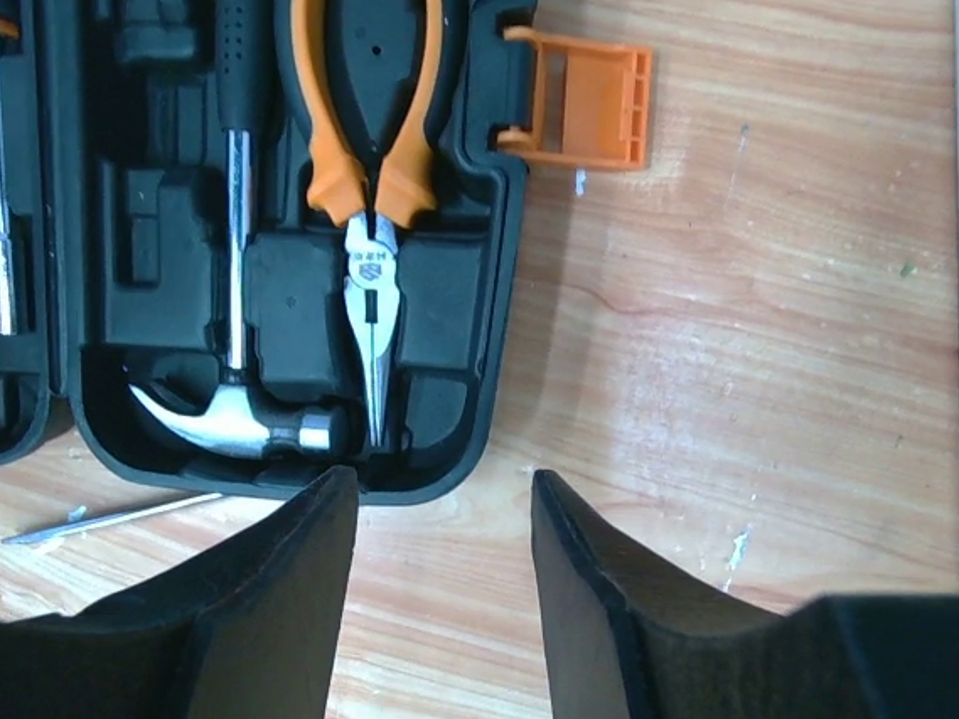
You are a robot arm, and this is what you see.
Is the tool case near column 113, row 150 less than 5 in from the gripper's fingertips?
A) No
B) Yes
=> A
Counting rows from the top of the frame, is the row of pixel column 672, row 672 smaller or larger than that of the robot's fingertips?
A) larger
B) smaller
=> A
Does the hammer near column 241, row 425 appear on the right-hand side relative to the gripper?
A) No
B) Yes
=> A
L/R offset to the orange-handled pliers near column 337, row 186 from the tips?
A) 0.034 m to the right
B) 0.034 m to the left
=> B
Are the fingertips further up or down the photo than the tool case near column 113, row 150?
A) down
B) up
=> A
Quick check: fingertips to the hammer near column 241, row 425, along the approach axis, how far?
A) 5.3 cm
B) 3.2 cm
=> A
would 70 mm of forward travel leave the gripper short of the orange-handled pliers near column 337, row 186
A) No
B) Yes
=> B
